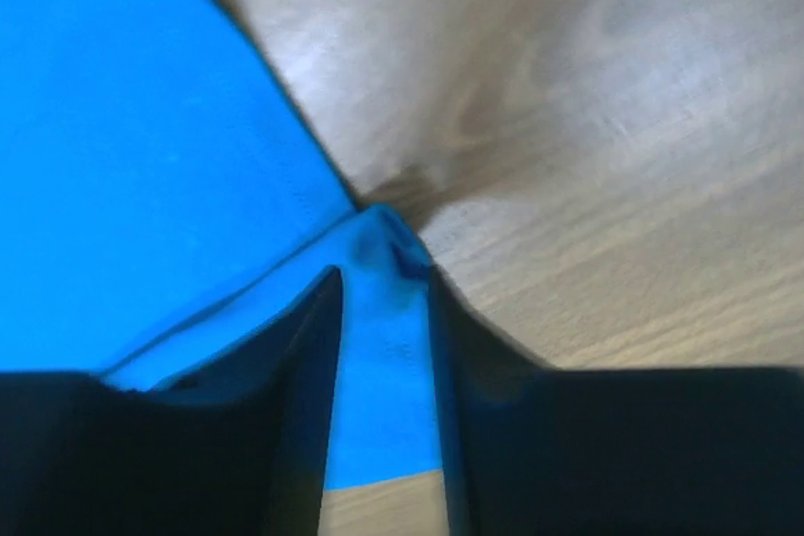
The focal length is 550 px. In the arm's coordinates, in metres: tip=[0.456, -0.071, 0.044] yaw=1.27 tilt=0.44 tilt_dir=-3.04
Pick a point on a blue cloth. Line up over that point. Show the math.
Blue cloth: at (142, 174)
Going straight down, the gripper lands at: (399, 232)
Gap right in the picture ≈ -0.085 m
Gap up in the picture ≈ 0.014 m
Picture right, in the arm's axes = (cos(yaw), sin(yaw)) = (cos(1.27), sin(1.27)) = (0.296, 0.955)
Picture up, in the arm's axes = (-sin(yaw), cos(yaw)) = (-0.955, 0.296)
Move = gap right × picture right + gap up × picture up = -0.085 × (0.296, 0.955) + 0.014 × (-0.955, 0.296) = (-0.039, -0.077) m
New position = tip + move = (0.456, -0.071) + (-0.039, -0.077) = (0.417, -0.148) m
Distance to move = √((-0.039)² + (-0.077)²) = 0.086 m
Already lined up (within 0.02 m)? 0.086 ≥ 0.02, so no
